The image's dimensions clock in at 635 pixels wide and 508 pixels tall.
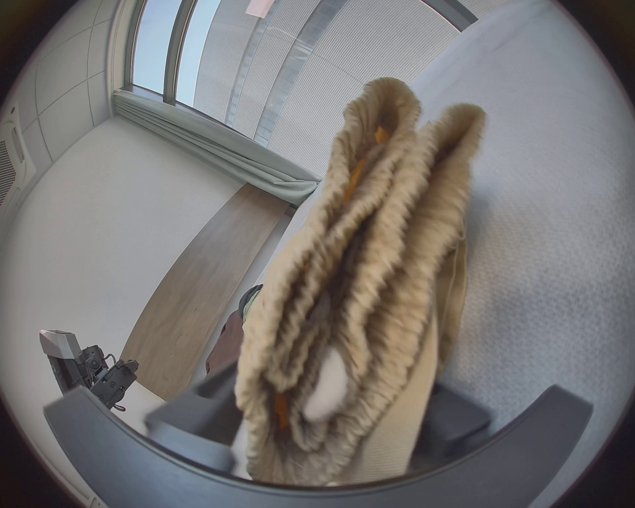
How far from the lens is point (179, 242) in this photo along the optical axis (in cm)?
87.6

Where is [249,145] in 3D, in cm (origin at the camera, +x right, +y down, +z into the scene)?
(-44.9, -73.3, 97.8)

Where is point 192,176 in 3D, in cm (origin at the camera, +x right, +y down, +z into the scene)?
(-94.1, -59.5, 106.0)

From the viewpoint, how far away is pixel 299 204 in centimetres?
124.2

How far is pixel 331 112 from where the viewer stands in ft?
2.744

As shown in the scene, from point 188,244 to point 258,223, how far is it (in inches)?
18.87

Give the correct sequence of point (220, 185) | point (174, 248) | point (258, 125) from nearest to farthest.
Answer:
point (174, 248)
point (258, 125)
point (220, 185)

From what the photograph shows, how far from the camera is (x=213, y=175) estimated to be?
1.149 m

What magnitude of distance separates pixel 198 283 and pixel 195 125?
3.654ft

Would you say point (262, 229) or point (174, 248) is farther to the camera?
point (262, 229)

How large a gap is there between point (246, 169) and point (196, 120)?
56.5 centimetres

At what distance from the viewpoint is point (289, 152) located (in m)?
1.105

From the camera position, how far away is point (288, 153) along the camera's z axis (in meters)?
1.116

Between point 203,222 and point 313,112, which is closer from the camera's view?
point 313,112

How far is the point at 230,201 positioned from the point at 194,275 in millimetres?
572

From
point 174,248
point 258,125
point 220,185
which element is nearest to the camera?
point 174,248

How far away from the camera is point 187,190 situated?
100.8cm

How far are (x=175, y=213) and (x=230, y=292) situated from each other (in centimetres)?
66.6

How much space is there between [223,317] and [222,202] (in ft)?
2.586

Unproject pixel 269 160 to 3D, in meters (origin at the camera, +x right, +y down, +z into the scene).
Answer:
(-0.315, -0.637, 1.043)

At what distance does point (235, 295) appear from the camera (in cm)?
90.0

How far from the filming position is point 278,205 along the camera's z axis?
50.39 inches

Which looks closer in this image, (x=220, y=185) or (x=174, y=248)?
(x=174, y=248)
